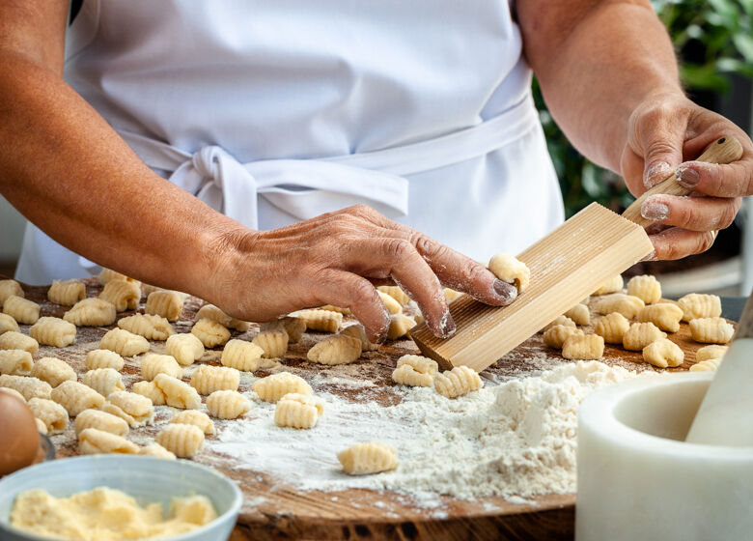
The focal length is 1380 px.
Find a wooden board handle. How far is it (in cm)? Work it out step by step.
Location: (675, 188)
Edges: (625, 217), (739, 141)
Apparent size = sqrt((739 - 625)^2 + (217 - 141)^2) = 137 px
Actual size: about 8.6 cm
Distance = focal length * actual size / apparent size = 1380 * 8.6 / 137 = 86.6 cm
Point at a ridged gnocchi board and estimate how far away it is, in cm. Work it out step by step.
Location: (555, 276)
Edges: (436, 360), (738, 143)
Apparent size = sqrt((738 - 436)^2 + (360 - 143)^2) = 372 px
Actual size: about 21.7 cm
Distance = focal length * actual size / apparent size = 1380 * 21.7 / 372 = 80.5 cm
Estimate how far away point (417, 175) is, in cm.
101.5
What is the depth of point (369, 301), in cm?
78.6
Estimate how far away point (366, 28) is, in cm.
97.1
